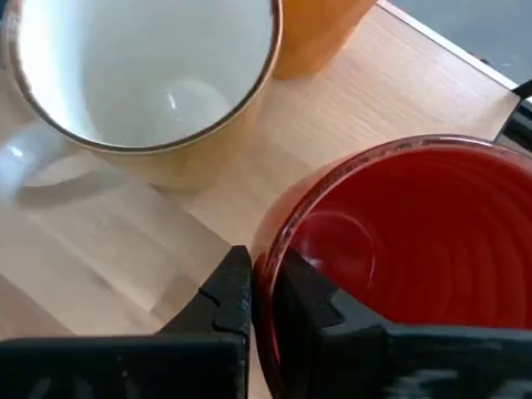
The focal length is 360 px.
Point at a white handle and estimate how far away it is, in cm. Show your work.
Pixel: (37, 145)
Endpoints: (10, 140), (36, 172)
Span in the image = √((36 − 10)² + (172 − 140)²) = 41 px
True span ≈ 1.4 cm
Distance = focal length × true span ÷ span in the image = 360 × 1.4 ÷ 41 = 12.3 cm
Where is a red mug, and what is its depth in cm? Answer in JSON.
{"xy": [429, 221], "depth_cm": 13.1}
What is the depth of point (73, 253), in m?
0.269
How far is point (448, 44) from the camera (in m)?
0.258
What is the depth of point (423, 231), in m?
0.135
